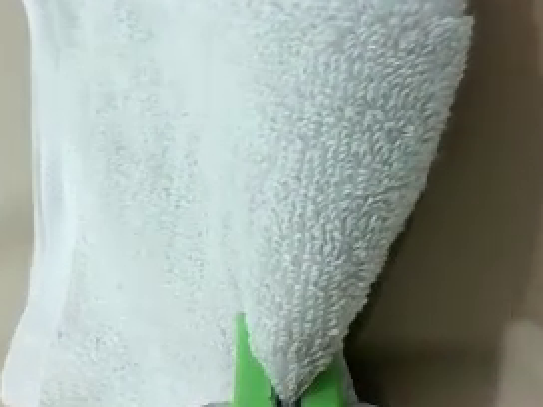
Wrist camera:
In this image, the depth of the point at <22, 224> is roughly 303 millimetres.
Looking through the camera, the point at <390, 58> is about 121 millimetres away.
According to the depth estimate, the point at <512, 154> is 145 millimetres from the camera.
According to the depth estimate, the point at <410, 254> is 169 millimetres from the camera.
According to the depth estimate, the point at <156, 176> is 178 millimetres from the camera.
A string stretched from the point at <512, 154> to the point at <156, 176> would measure 85 millimetres.
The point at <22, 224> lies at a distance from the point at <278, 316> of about 200 millimetres.
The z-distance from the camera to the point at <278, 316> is 136 millimetres.
